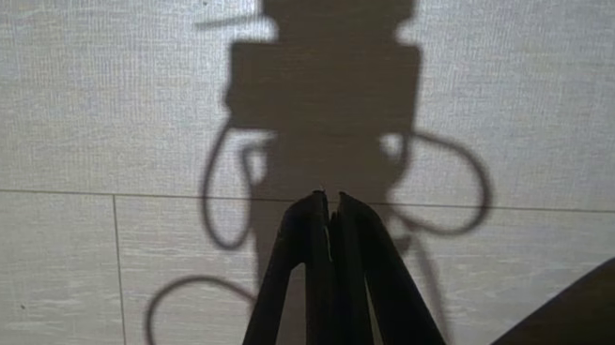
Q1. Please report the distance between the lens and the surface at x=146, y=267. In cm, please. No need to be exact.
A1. 46

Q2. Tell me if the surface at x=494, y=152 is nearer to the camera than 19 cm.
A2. no

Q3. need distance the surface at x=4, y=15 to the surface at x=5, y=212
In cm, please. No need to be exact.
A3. 14

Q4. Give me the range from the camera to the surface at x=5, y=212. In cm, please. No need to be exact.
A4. 45

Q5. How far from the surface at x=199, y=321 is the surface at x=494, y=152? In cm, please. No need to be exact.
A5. 26

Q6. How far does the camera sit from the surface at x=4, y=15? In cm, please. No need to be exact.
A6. 41

